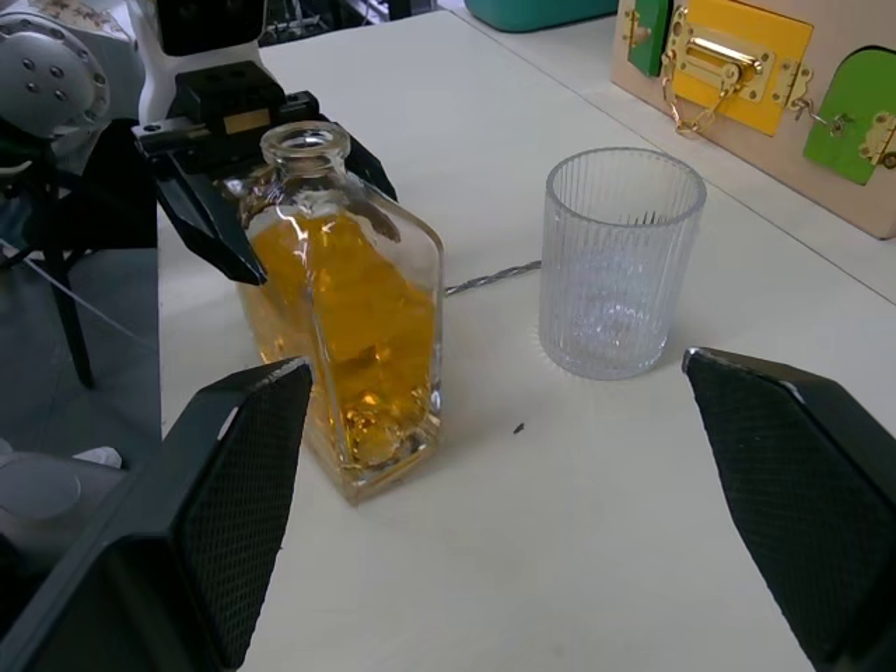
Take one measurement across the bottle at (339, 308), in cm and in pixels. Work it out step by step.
True span ≈ 14.2 cm
Opposite edges: (337, 486), (343, 130)
Span in the image = √((343 - 337)² + (486 - 130)²) = 356 px
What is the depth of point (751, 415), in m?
0.082
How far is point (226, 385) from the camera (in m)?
0.079
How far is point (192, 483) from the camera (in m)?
0.060
